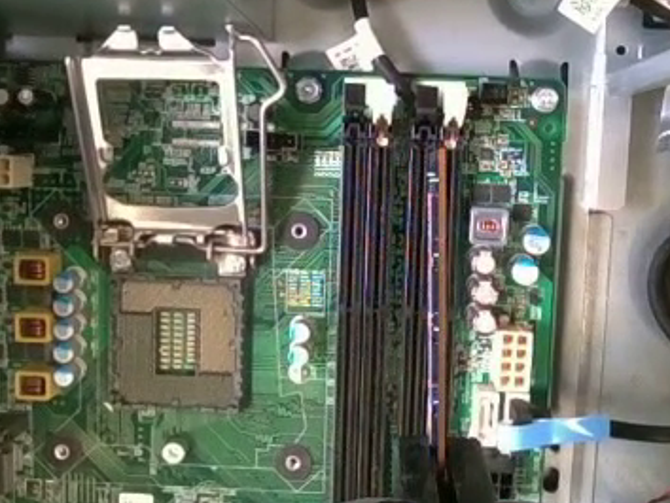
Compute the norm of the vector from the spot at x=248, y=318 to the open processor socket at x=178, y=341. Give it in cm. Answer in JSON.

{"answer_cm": 2.3}

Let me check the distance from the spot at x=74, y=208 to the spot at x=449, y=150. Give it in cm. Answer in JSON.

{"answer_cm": 11.8}

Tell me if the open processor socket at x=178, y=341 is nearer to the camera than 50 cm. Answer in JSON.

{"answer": true}

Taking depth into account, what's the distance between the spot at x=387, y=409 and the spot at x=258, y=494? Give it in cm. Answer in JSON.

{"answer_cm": 5.2}

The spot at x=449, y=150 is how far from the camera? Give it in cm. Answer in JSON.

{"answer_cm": 22.1}

